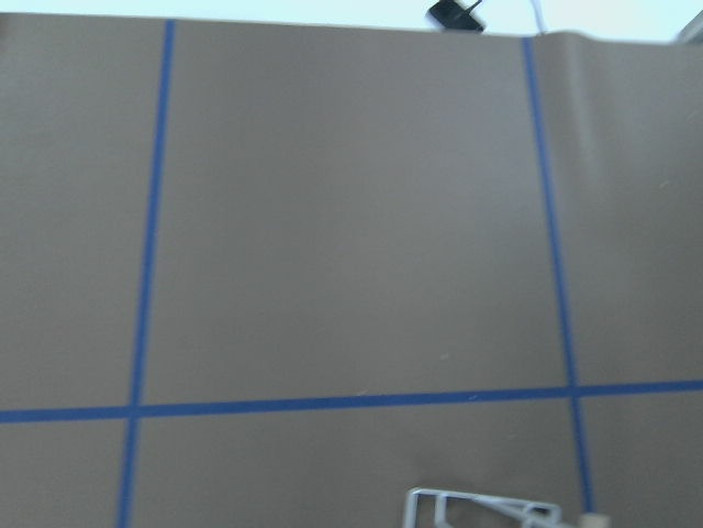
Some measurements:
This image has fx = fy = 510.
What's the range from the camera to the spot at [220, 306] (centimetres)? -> 48.1 cm
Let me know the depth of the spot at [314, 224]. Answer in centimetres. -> 52.3 cm
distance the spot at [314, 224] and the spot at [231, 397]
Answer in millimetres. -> 187 mm
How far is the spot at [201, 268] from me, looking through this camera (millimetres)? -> 486 mm
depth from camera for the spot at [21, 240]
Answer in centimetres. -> 46.5 cm
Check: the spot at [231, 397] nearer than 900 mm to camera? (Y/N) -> Y
